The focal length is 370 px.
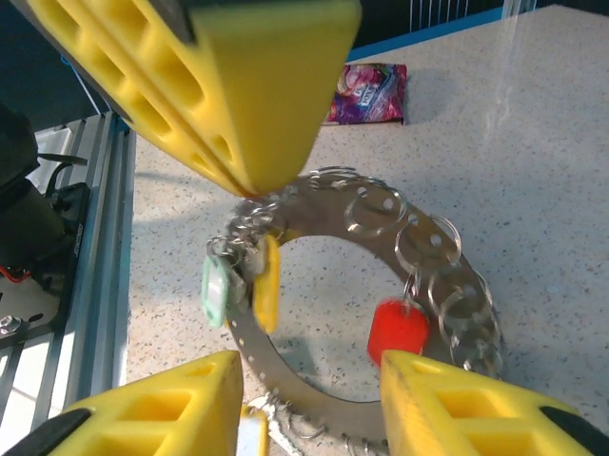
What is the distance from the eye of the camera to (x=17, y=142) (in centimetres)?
27.2

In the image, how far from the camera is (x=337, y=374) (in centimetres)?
22.2

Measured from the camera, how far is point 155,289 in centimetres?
29.5

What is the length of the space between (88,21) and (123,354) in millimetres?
247

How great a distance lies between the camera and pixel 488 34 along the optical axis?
568 mm

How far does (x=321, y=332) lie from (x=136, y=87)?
201mm

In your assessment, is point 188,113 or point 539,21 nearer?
point 188,113

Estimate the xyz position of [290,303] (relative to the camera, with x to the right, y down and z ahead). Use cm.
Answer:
(-1.1, 5.1, 26.5)

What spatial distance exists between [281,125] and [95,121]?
0.604 m

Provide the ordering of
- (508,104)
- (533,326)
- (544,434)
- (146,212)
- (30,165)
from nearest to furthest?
(544,434) → (533,326) → (30,165) → (146,212) → (508,104)

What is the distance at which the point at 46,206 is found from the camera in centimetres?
31.8

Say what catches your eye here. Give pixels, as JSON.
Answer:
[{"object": "keyring", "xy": [322, 217]}, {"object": "red key", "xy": [397, 332]}, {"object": "yellow key", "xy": [266, 282]}, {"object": "pale key", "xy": [216, 290]}]

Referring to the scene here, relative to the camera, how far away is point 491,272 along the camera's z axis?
0.258 meters

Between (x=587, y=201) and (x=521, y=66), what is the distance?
27.3cm

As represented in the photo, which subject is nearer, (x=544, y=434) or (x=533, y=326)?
(x=544, y=434)

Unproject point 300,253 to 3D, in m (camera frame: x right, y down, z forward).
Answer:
(-0.005, 0.017, 0.299)

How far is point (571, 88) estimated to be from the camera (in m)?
0.417

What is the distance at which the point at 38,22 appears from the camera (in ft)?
0.246
